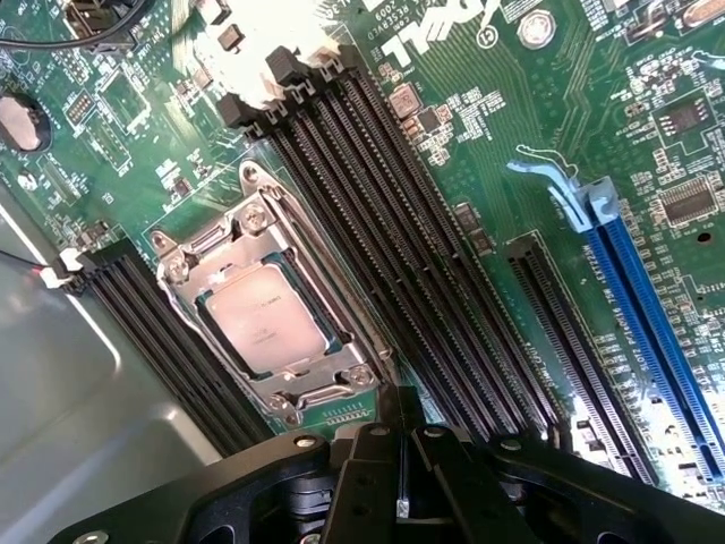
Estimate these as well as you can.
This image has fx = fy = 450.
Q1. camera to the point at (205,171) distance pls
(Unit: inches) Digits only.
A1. 6.2

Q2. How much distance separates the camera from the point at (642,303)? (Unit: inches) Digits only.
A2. 4.5

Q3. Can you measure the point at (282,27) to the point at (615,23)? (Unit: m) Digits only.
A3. 0.086

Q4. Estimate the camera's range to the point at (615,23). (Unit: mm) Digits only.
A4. 100

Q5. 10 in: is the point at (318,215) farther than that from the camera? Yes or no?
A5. No.

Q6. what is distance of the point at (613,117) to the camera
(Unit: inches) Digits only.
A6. 4.3

